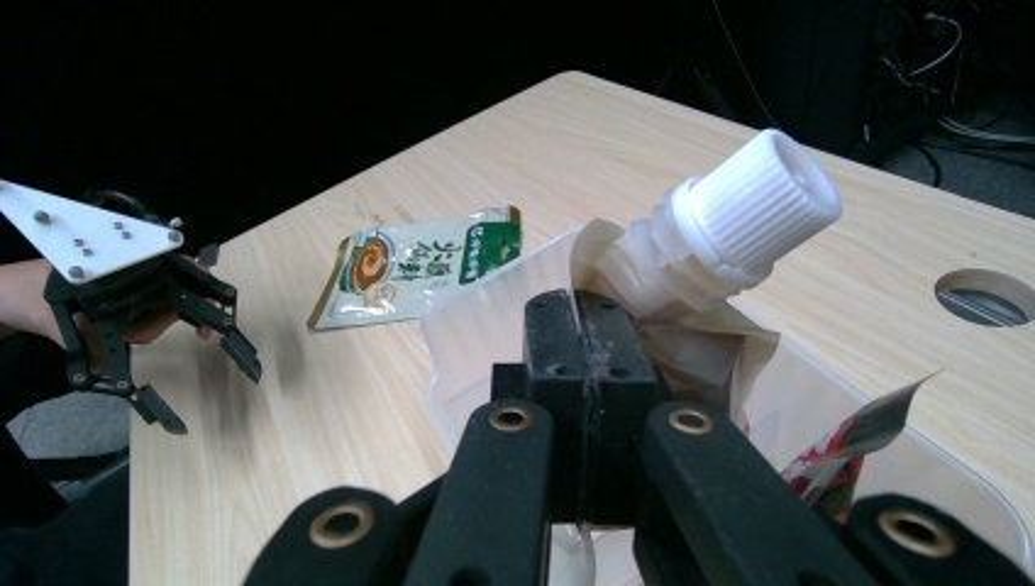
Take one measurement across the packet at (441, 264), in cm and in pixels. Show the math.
Real size: about 17.6 cm
Opposite edges: (328, 283), (519, 252)
Size in the image = sqrt((519 - 328)^2 + (283 - 252)^2) = 193 px
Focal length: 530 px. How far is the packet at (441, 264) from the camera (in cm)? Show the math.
Distance from the camera = focal length * real size / size in the image = 530 * 17.6 / 193 = 48.3 cm
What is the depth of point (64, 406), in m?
1.44
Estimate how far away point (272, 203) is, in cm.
116.6
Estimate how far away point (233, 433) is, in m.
0.39
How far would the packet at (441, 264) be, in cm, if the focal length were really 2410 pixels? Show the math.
Distance from the camera = focal length * real size / size in the image = 2410 * 17.6 / 193 = 219.8 cm
